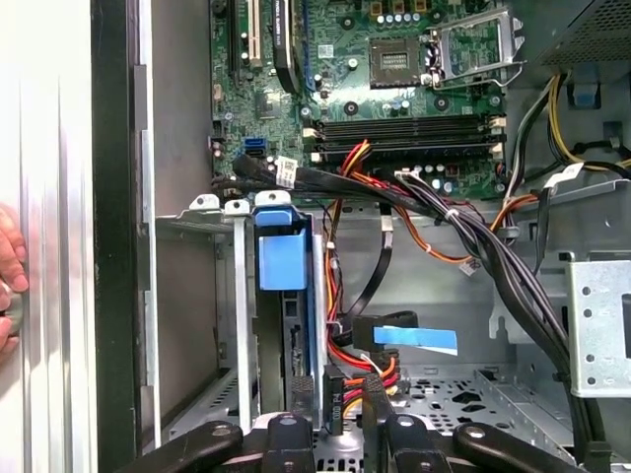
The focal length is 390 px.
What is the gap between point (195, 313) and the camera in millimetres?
290

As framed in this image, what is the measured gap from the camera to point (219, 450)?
9.9cm

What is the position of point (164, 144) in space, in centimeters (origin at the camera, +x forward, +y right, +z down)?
(24.3, -9.3, -6.0)

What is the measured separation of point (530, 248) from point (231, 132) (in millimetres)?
251

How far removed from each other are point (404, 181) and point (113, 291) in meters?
0.208

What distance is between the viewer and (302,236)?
0.625 feet

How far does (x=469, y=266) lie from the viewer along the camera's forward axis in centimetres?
32.9

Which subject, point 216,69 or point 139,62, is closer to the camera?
point 139,62

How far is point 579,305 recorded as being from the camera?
0.174m

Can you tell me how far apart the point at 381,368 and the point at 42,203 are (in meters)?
0.347

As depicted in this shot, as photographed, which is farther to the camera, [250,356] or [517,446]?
[250,356]

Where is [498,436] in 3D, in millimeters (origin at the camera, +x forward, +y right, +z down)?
(101, 48, 51)

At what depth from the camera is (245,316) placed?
0.629ft

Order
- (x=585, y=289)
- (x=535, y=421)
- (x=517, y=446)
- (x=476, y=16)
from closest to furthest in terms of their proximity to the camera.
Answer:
(x=517, y=446) → (x=585, y=289) → (x=535, y=421) → (x=476, y=16)

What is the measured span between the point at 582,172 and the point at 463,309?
0.148 m

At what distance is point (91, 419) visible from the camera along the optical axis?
35.8cm

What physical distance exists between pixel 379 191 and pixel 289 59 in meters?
0.109

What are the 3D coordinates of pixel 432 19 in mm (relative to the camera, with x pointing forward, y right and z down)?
(325, 100, -186)

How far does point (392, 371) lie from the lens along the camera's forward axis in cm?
20.8

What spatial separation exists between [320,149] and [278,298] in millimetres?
162

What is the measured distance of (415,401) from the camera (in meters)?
0.281

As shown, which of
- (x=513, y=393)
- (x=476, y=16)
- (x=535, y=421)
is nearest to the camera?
(x=535, y=421)

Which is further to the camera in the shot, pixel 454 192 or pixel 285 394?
pixel 454 192
